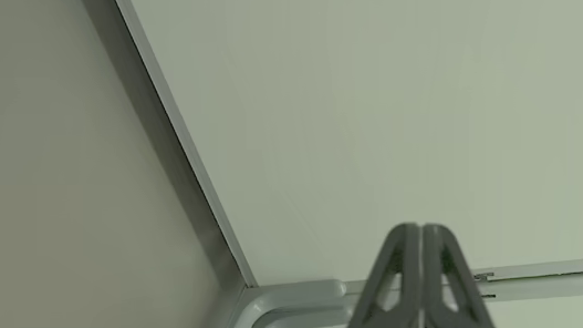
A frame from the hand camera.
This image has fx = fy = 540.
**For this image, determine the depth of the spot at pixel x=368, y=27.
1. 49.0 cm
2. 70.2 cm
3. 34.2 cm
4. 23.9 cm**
2.

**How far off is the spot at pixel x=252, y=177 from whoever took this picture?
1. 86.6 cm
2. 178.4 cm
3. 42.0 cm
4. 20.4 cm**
1.

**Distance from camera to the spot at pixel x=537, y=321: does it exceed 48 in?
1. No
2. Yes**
1.

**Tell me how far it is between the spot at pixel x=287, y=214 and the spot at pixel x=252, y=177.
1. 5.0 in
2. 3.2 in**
2.

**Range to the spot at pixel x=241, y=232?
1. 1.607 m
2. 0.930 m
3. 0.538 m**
2.

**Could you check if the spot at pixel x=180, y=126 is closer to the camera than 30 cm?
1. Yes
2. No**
2.

